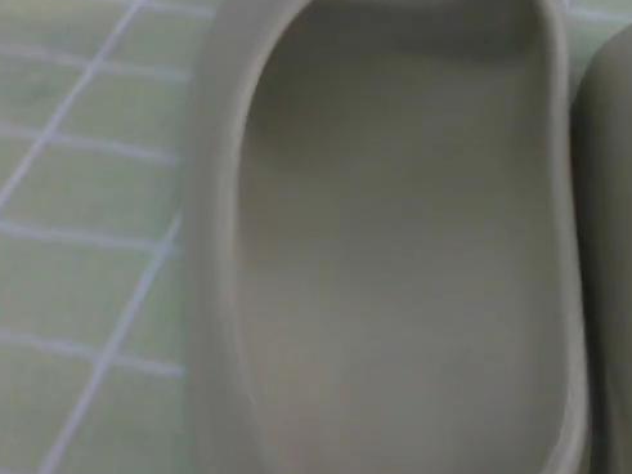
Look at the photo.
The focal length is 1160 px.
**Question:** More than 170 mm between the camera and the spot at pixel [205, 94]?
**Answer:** yes

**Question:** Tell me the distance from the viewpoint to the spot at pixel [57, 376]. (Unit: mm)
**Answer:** Roughly 289 mm.

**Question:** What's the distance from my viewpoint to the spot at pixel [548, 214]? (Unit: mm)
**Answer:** I'd estimate 295 mm.

